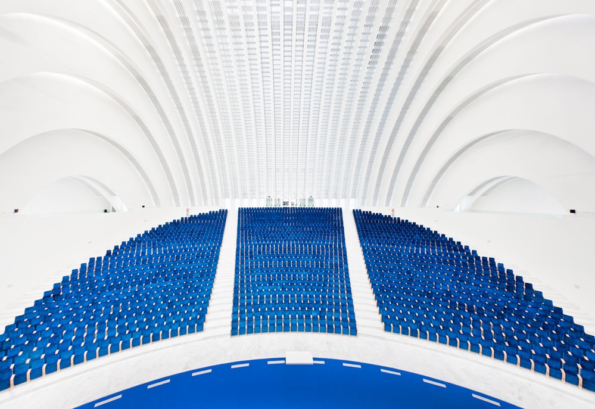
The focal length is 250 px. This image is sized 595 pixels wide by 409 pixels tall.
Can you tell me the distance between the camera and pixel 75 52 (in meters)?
9.59

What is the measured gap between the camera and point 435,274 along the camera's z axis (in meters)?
10.8

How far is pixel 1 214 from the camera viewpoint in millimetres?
8688

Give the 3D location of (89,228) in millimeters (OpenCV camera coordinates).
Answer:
(-10206, 1199, 12148)

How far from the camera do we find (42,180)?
1067 centimetres

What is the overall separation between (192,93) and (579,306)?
2109 centimetres

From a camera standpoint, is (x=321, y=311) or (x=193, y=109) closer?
(x=321, y=311)

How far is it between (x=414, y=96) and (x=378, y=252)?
9932 mm

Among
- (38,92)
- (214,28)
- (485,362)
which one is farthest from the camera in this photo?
(214,28)

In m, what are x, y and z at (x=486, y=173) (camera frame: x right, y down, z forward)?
(10.69, -1.75, 14.01)

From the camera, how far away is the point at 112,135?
13.3 m

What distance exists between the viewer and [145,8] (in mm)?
11117

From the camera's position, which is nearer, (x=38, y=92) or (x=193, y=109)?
(x=38, y=92)

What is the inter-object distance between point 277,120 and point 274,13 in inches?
265

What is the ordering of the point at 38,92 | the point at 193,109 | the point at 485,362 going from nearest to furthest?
1. the point at 485,362
2. the point at 38,92
3. the point at 193,109

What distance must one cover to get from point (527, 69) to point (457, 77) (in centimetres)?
461

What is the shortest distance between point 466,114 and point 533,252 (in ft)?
25.8

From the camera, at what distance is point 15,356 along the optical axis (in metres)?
6.23

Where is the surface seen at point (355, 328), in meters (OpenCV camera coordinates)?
(1.95, 4.20, 8.34)

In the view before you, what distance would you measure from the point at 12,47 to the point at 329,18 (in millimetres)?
12314

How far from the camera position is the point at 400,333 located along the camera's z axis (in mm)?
8383

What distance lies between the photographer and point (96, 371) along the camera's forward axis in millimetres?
6332

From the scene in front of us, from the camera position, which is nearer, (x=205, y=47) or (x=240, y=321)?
(x=240, y=321)
